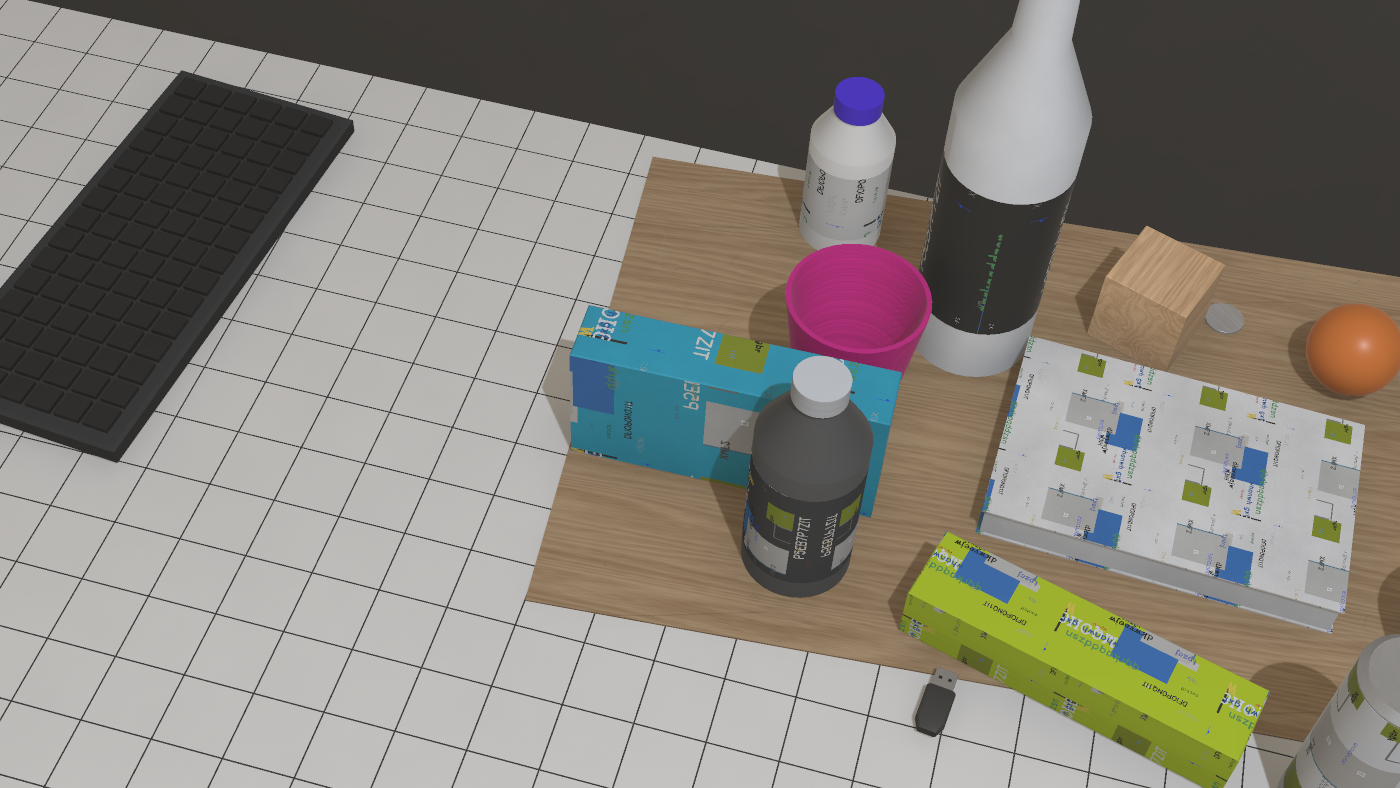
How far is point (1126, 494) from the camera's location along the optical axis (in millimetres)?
1028

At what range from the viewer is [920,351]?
1.115 m

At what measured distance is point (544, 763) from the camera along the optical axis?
93.2cm

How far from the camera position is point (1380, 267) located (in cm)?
157.5

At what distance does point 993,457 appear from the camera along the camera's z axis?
3.506ft

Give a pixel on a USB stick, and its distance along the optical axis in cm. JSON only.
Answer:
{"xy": [936, 703], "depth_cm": 95.4}

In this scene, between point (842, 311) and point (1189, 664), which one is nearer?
point (1189, 664)

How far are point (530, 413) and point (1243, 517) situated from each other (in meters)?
0.418

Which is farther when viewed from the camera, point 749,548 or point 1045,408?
point 1045,408

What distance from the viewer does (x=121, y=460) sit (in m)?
1.040

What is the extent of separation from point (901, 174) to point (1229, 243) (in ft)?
0.977

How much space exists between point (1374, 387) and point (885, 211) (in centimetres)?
32.6

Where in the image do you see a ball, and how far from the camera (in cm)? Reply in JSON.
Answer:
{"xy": [1354, 349], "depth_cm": 107.0}

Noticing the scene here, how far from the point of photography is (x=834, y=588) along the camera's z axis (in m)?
1.006

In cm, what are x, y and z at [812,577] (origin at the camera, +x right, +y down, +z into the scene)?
(6.2, 10.1, 98.6)

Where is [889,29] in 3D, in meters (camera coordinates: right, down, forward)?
(0.160, -0.308, 1.518)

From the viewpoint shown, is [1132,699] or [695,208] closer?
[1132,699]

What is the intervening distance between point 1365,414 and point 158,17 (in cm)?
118.9

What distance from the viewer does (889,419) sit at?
3.182ft
